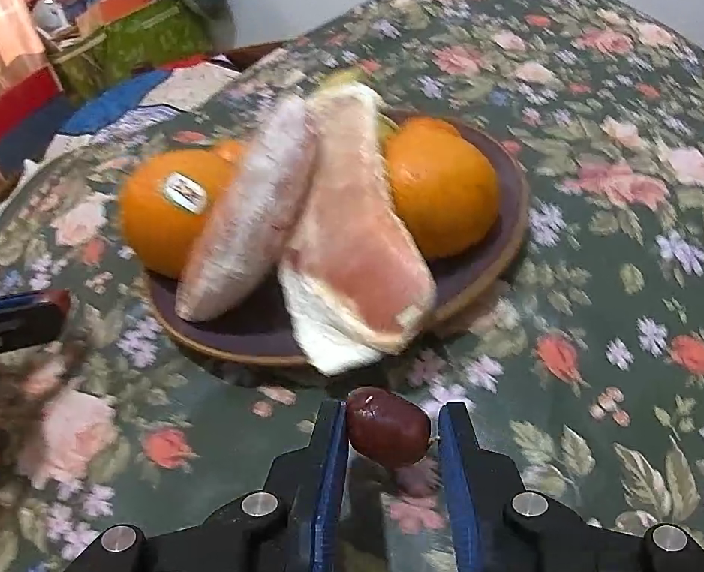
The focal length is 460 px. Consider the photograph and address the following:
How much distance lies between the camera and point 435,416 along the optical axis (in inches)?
5.77

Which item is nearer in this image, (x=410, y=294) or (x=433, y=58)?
(x=410, y=294)

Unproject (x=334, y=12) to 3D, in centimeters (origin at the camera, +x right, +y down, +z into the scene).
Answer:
(-7.4, -91.8, 136.9)

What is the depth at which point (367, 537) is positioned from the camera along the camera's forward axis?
123 millimetres

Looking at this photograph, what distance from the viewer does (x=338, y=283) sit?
0.15 meters

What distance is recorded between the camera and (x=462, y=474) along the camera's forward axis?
84 mm

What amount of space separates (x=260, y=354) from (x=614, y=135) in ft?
0.86

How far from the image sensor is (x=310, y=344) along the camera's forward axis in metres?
0.15

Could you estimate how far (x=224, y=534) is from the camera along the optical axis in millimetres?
69

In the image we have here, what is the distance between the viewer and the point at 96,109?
35.01 inches

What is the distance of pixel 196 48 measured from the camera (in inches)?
59.70

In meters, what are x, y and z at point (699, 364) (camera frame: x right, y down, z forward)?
(0.137, 0.030, 0.145)

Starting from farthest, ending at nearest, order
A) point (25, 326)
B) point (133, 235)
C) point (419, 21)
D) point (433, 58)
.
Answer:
point (419, 21) > point (433, 58) > point (133, 235) > point (25, 326)

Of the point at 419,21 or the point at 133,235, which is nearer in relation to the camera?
the point at 133,235

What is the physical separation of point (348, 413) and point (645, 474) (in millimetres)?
101

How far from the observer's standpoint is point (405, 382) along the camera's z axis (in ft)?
0.52

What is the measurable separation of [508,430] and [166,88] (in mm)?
1044

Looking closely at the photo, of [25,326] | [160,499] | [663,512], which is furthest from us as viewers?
[25,326]

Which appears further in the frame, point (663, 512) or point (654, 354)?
point (654, 354)

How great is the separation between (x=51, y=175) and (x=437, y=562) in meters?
0.50

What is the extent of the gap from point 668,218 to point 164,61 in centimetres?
164.0

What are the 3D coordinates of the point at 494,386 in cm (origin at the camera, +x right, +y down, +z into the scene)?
(4.8, 3.4, 15.1)

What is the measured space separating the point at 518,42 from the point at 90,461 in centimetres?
46.6
